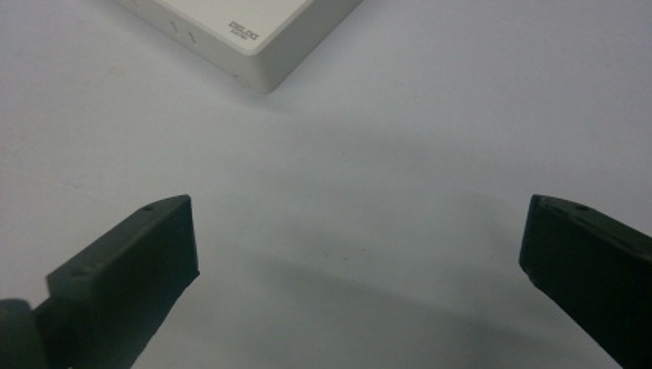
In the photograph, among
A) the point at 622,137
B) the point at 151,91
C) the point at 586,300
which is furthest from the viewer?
the point at 151,91

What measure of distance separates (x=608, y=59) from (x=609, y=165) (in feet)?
0.173

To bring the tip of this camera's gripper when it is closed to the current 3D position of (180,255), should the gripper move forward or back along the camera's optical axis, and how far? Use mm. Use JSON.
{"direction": "back", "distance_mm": 32}

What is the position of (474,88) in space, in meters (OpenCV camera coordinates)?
(0.065, -0.042, 0.145)

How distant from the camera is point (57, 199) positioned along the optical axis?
13.9 centimetres

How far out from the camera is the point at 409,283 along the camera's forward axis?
11.6 cm

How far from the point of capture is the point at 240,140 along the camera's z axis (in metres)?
0.143

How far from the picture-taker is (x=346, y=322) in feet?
0.370

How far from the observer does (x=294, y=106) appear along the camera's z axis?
0.148 meters

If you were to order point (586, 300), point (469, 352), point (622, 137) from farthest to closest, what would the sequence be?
point (622, 137), point (469, 352), point (586, 300)

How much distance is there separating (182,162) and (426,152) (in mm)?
102

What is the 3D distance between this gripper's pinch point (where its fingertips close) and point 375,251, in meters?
0.022

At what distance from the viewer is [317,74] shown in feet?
0.504

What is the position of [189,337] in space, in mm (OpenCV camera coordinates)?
(-47, 53, 114)

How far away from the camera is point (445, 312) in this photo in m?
0.112

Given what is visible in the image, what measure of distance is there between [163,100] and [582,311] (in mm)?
169

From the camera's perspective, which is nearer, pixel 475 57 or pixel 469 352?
pixel 469 352

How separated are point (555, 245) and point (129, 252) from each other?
93 millimetres

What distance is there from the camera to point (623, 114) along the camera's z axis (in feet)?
0.442

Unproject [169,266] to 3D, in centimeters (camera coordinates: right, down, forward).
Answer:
(-3.6, 1.9, 7.7)

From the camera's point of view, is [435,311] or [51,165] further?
[51,165]

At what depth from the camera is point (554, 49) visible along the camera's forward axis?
150mm

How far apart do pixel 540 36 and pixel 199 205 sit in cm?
16.9

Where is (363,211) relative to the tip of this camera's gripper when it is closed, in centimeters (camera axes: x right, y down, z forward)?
(0.6, 0.4, 1.5)

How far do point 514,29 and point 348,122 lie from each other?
92mm

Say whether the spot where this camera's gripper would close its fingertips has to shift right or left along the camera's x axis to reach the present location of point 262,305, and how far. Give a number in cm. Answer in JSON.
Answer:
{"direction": "left", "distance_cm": 3.1}

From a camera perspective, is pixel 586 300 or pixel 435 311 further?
pixel 435 311
